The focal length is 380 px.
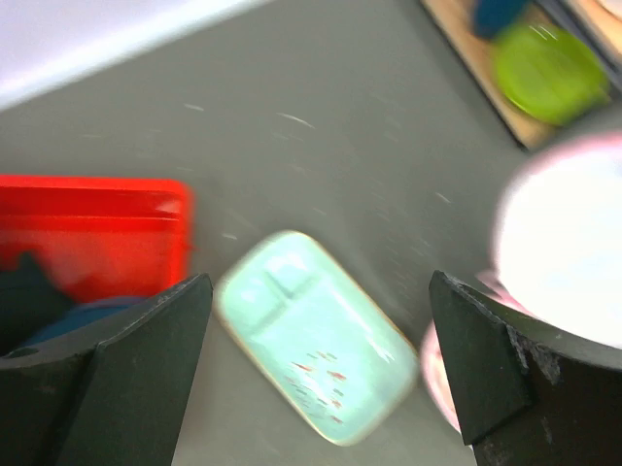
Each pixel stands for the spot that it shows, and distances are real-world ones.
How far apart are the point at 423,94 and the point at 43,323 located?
523mm

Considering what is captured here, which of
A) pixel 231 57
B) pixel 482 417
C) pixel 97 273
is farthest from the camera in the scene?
pixel 231 57

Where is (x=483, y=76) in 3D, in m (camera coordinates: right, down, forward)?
(0.234, -0.220, 0.527)

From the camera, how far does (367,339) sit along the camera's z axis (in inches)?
16.80

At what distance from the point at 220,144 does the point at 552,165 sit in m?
0.38

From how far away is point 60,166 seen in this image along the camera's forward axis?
473 mm

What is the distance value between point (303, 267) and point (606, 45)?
518 mm

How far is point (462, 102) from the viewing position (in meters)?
0.53

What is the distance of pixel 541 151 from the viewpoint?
0.51 m

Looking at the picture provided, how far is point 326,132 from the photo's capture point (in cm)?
50.5

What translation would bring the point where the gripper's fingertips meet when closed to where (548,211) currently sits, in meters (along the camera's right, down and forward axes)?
(0.171, -0.036, 0.129)

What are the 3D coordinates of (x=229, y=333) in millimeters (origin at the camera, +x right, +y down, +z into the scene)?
(-98, 114, 431)

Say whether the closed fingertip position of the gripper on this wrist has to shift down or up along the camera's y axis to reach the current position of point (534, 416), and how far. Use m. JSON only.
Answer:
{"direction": "down", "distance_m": 0.018}

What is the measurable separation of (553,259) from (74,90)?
1.935 feet

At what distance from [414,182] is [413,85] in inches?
5.77

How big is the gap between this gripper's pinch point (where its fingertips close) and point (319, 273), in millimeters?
292

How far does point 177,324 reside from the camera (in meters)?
0.12

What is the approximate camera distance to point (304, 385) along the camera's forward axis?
0.41 meters

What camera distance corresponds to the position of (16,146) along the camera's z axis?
1.565 ft

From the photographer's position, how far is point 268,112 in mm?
509

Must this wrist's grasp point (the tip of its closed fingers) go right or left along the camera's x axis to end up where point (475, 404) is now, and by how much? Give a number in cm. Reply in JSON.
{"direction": "right", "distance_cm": 4.4}

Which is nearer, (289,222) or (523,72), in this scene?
(289,222)

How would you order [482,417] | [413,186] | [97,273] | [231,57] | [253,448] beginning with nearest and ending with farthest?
[482,417] → [253,448] → [97,273] → [413,186] → [231,57]

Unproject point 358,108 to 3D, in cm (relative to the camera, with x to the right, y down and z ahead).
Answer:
(5.8, -17.1, 51.8)

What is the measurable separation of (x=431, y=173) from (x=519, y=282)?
0.721 feet

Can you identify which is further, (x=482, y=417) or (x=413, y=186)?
(x=413, y=186)
